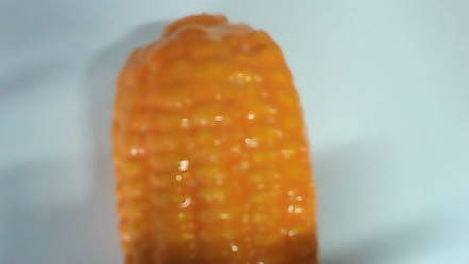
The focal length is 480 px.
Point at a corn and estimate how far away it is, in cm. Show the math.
Position in the image: (219, 220)
Opposite edges: (122, 240), (315, 224)
Span in the image = √((315 − 122)² + (240 − 224)²) = 194 px
Actual span ≈ 4.3 cm
Distance = focal length × actual span ÷ span in the image = 480 × 4.3 ÷ 194 = 10.6 cm
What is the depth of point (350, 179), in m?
0.163
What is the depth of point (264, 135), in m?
0.103
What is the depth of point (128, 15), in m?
0.157
